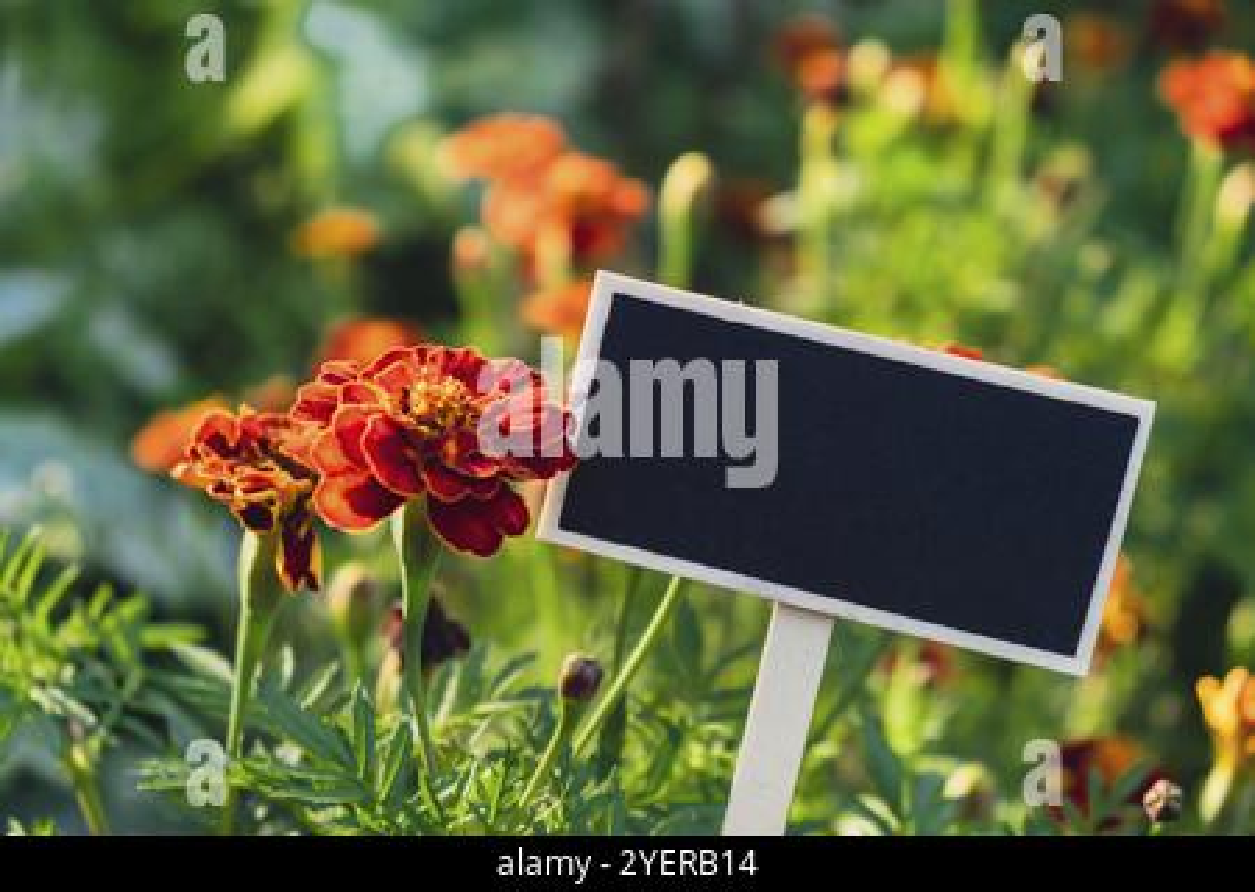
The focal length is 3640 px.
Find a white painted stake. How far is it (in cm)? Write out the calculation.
Location: (776, 723)
Edges: (751, 834), (804, 611)
Size in the image = √((804 - 751)² + (834 - 611)²) = 229 px
Physical size ≈ 4.0 cm
Depth = focal length × physical size / size in the image = 3640 × 4.0 / 229 = 63.6 cm
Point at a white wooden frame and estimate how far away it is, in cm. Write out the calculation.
Location: (874, 349)
Edges: (573, 388), (1119, 544)
Size in the image = √((1119 - 573)² + (544 - 388)²) = 568 px
Physical size ≈ 9.8 cm
Depth = focal length × physical size / size in the image = 3640 × 9.8 / 568 = 62.8 cm
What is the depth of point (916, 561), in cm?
63.3
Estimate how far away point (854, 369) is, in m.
0.631
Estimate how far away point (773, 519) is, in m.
0.634
